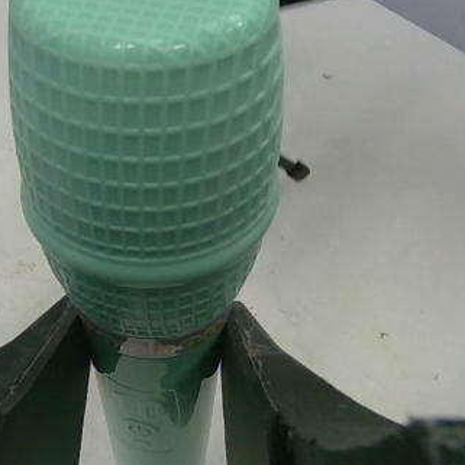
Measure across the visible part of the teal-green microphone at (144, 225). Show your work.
True size ≈ 3.9 cm
Endpoints: (29, 225), (267, 225)
Apparent size = 267 - 29 = 238 px
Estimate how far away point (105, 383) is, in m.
0.141
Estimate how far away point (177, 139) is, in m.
0.074
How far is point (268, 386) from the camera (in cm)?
8.8
